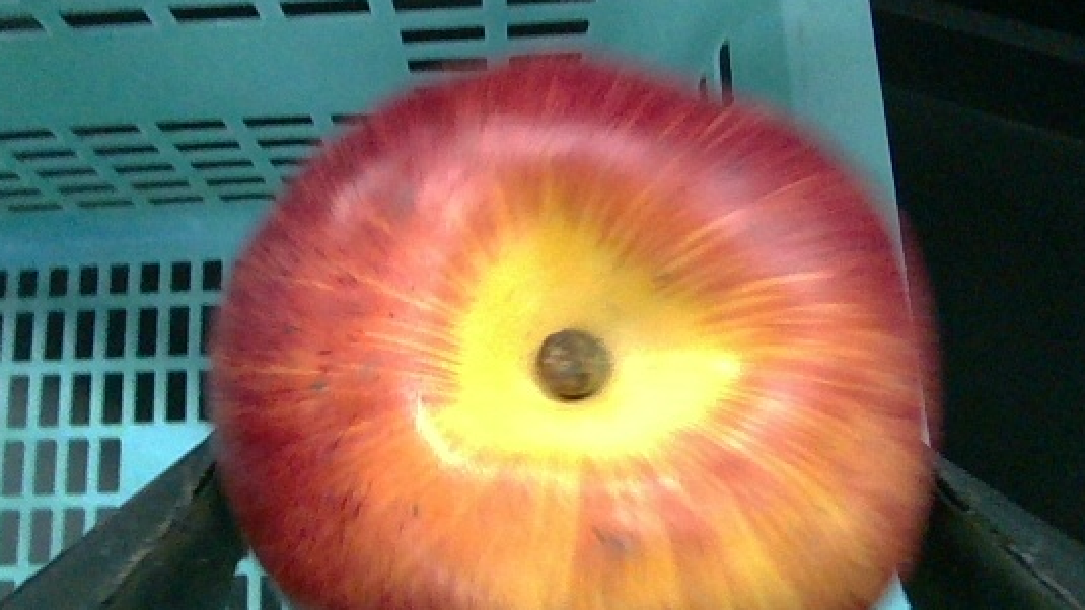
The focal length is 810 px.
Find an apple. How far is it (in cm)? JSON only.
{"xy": [566, 394], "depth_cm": 7.4}
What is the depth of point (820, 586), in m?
0.070
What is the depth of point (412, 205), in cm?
7.4
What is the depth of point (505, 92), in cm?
7.8
